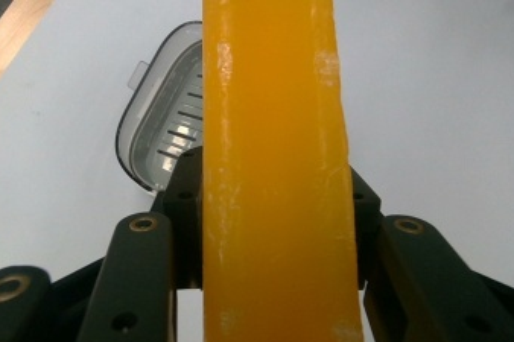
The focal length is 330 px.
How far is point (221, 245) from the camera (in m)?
0.072
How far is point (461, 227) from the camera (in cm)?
23.2
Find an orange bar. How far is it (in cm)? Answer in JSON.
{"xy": [283, 318], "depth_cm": 6.9}
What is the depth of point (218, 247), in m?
0.072
